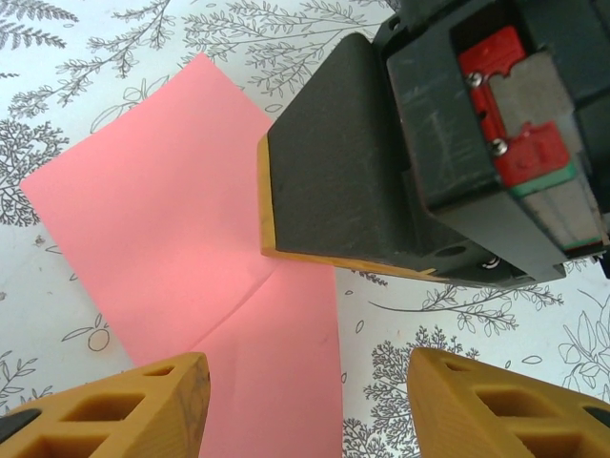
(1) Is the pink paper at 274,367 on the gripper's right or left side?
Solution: Relative to the end effector, the pink paper at 274,367 falls on the left.
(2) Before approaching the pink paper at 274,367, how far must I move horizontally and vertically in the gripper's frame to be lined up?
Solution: The in-plane displacement from the gripper axis to the pink paper at 274,367 amounts to 13 millimetres to the left and 40 millimetres down.
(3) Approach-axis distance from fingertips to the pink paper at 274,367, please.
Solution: Measured along the approach axis, the fingertips are short of the pink paper at 274,367 by 39 millimetres.
